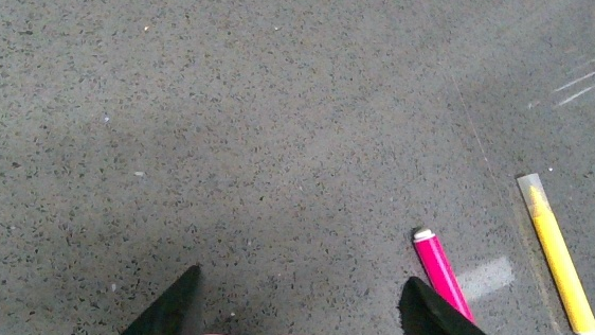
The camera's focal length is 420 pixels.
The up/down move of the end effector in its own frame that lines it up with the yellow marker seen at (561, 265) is 5.3 inches down.
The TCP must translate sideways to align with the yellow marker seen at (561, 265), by 8.5 inches right.
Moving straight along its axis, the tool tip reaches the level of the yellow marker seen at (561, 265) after 6.6 inches.
